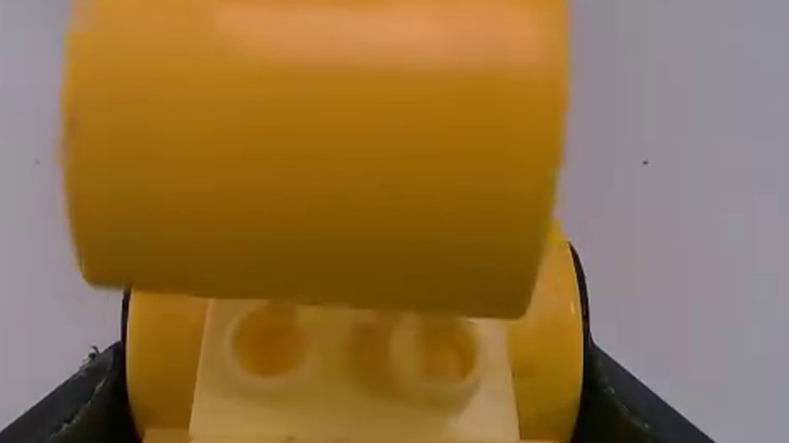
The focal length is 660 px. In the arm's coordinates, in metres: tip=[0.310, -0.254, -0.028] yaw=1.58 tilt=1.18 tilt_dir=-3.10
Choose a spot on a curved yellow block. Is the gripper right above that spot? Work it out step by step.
Curved yellow block: pixel (315, 139)
Spot straight below the gripper: (340, 381)
Offset right in the picture ≈ 0.002 m
Offset up in the picture ≈ -0.006 m (measured parallel to the ground, though from here the point appears above the landing spot)
Picture right, in the arm's axes = (cos(yaw), sin(yaw)) = (cos(1.58), sin(1.58)) = (-0.009, 1.000)
Picture up, in the arm's axes = (-sin(yaw), cos(yaw)) = (-1.000, -0.009)
Move = offset right × picture right + offset up × picture up = 0.002 × (-0.009, 1.000) + (-0.006) × (-1.000, -0.009) = (0.006, 0.002) m
New position = tip + move = (0.310, -0.254) + (0.006, 0.002) = (0.316, -0.252) m
Distance to move = √(0.006² + 0.002²) = 0.006 m
Lined up (within 0.02 m)? 0.006 < 0.02, so yes
